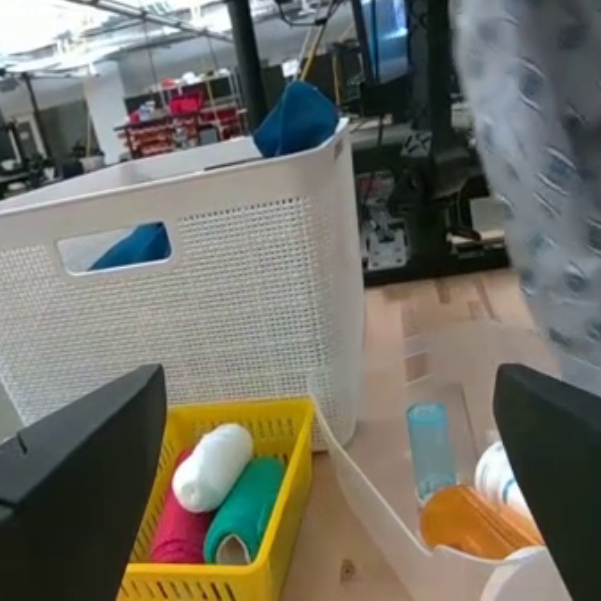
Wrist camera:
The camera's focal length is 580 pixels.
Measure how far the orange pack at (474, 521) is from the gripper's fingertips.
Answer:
Around 205 millimeters, I'd say.
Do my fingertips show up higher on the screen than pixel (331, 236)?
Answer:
No.
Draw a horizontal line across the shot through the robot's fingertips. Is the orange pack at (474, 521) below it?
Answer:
Yes.
